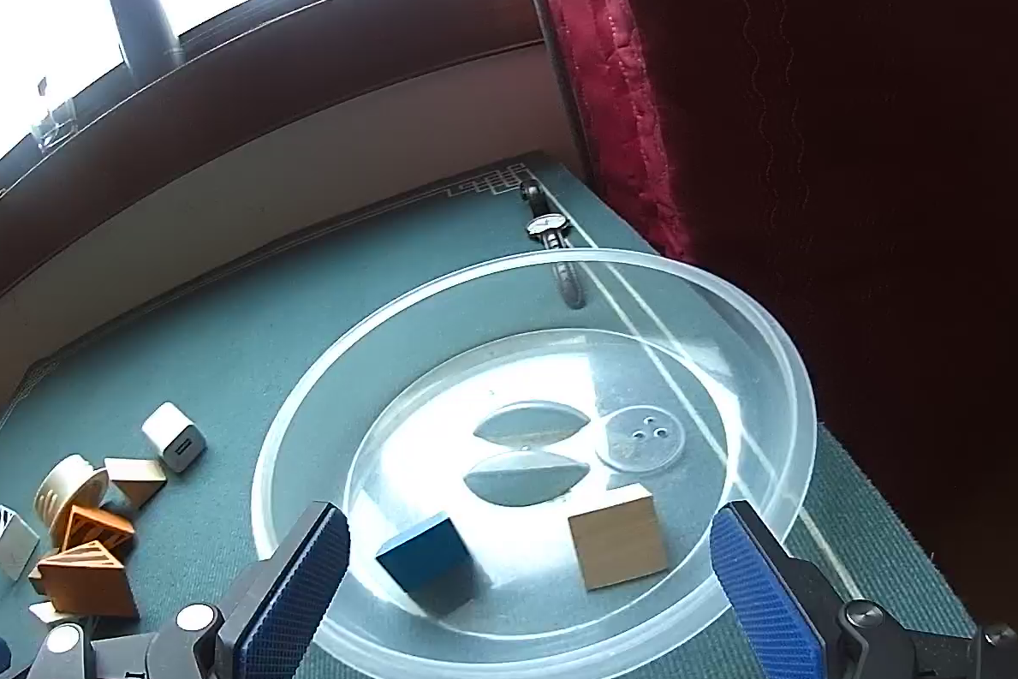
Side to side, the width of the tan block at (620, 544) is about 3.0 cm.
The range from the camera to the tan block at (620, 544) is 16.9 cm.
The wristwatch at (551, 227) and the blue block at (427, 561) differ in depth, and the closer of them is the blue block.
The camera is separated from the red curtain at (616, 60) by 31.0 cm.
